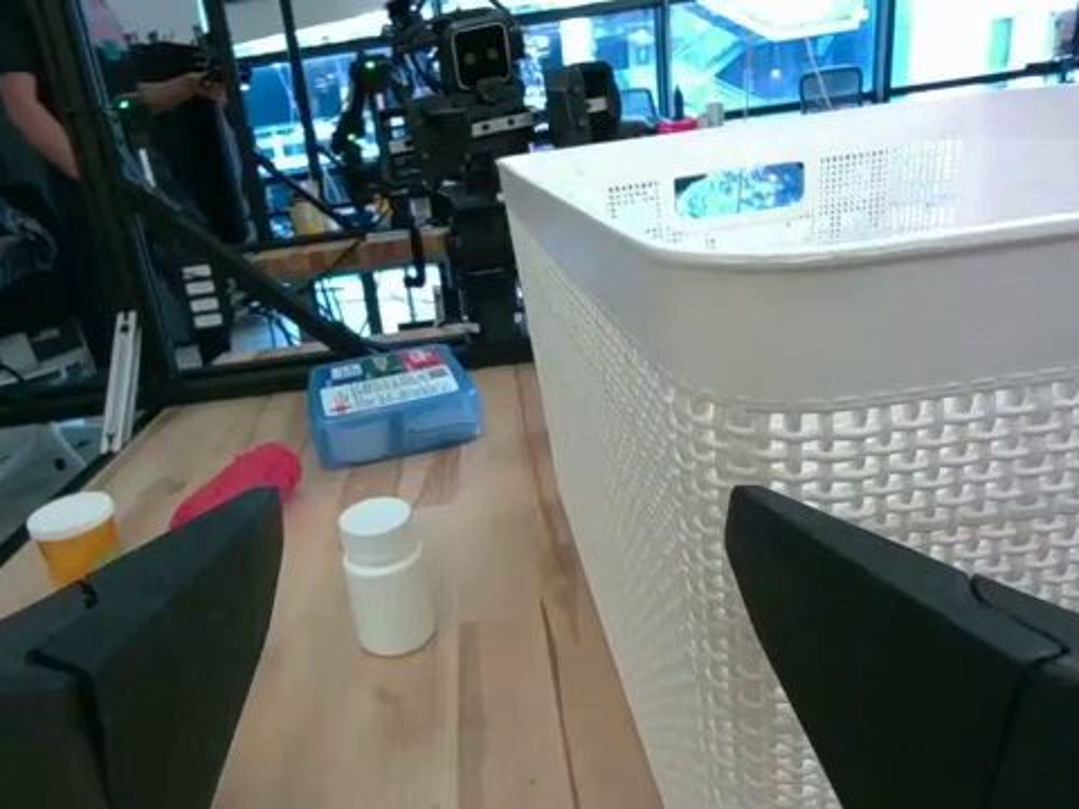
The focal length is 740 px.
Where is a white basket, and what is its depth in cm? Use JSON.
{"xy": [880, 349], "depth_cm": 11.6}
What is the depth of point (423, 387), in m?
0.612
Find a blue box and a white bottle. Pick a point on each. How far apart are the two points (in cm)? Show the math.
Blue box: pixel (396, 407), depth ≈ 58.2 cm
White bottle: pixel (392, 598), depth ≈ 35.6 cm
Difference across the image ≈ 9.3 cm
Depth difference = 58.2 - 35.6 = 22.6 cm
Straight-line distance = √(difference across the image² + depth difference²) = √(9.3² + 22.6²) = 24.4 cm
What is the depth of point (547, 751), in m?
0.300
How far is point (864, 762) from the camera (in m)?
0.079
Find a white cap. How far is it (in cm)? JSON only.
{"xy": [77, 513], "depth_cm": 42.0}
